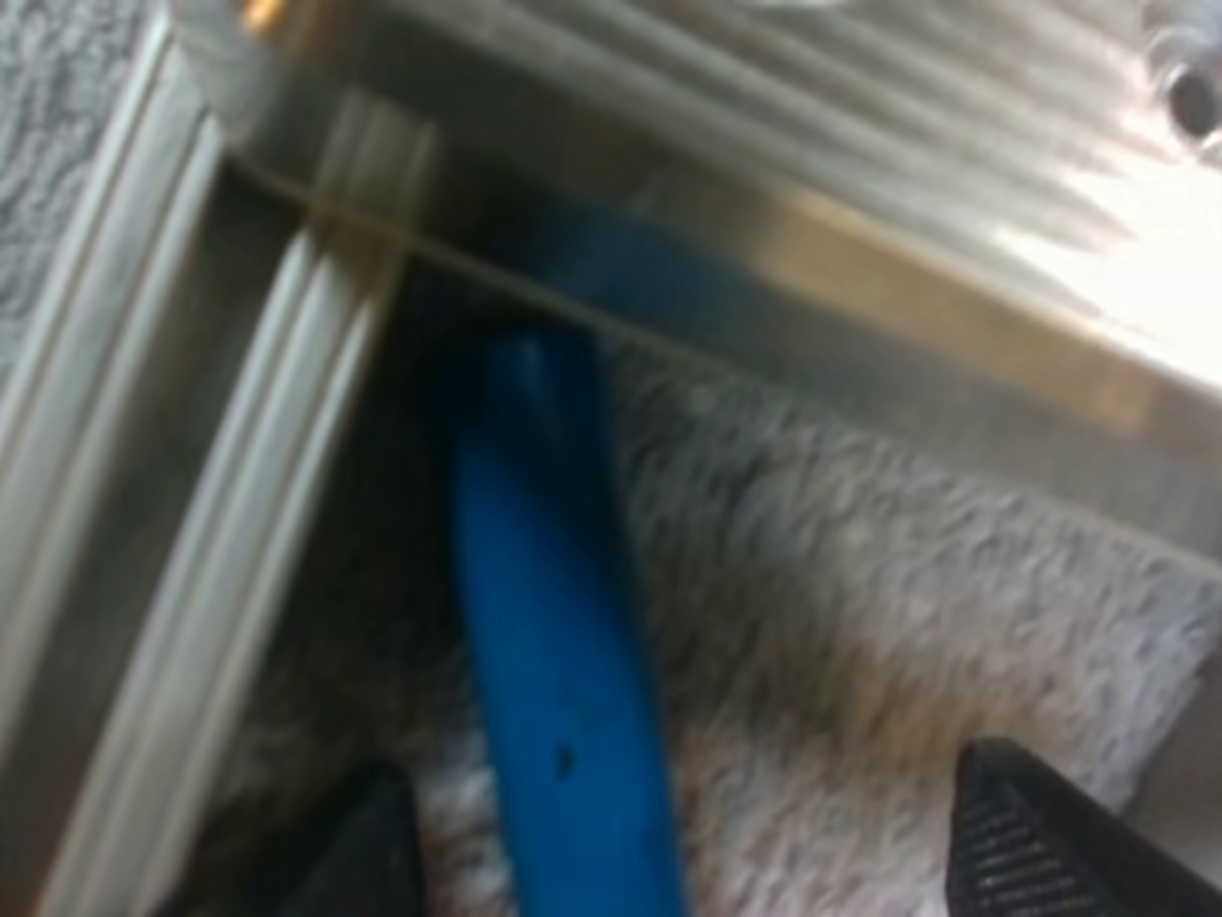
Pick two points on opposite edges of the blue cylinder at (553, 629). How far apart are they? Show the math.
Physical span ~ 1.6 cm
Endpoints: (468, 643), (633, 616)
Span in the image = sqrt((633 - 468)**2 + (643 - 616)**2) = 167 px
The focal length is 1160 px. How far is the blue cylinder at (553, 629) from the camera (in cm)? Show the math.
Distance = focal length * physical span / span in the image = 1160 * 1.6 / 167 = 11.1 cm
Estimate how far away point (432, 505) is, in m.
0.120
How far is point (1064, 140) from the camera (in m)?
0.078
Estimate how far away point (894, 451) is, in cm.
13.9
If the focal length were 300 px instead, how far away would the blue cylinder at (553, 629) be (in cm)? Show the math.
Distance = focal length * physical span / span in the image = 300 * 1.6 / 167 = 2.9 cm
